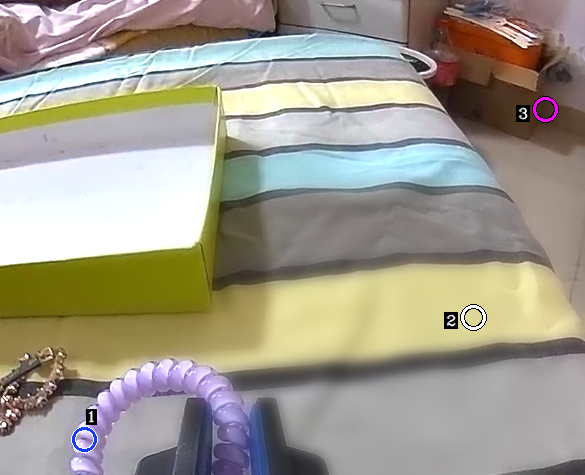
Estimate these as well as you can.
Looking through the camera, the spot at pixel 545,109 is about 140.9 cm away.
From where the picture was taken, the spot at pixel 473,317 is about 18.4 cm away.
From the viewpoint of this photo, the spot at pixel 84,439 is 11.7 cm away.
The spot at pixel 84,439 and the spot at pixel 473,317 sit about 14.8 cm from each other.
